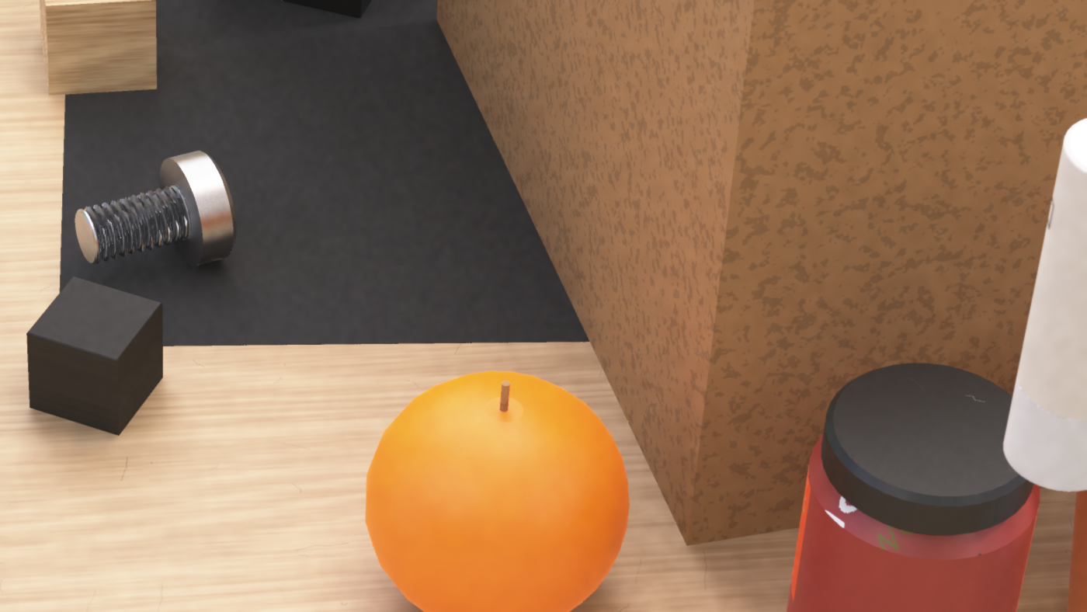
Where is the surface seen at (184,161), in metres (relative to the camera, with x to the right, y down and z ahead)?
(-0.122, -0.049, 1.145)

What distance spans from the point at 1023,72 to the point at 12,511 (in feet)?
1.128

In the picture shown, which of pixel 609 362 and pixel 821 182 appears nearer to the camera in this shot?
pixel 821 182

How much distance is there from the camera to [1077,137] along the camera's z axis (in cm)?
57.8

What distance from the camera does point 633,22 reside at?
1.048 m

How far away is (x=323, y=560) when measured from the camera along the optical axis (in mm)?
1053

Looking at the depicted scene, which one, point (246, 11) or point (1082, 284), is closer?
point (1082, 284)

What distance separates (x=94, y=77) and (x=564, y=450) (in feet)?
1.043

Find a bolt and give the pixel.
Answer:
(165, 216)

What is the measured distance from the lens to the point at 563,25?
1.123m

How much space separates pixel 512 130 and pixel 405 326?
0.099 metres

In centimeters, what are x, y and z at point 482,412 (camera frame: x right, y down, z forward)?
(-1.8, 3.2, 100.0)

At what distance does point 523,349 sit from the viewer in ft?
3.736

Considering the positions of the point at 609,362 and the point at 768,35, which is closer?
the point at 768,35

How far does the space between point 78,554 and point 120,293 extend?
9.5 centimetres

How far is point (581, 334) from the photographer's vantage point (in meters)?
1.147

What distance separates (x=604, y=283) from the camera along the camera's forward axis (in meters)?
1.118

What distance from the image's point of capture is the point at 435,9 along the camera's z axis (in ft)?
4.242
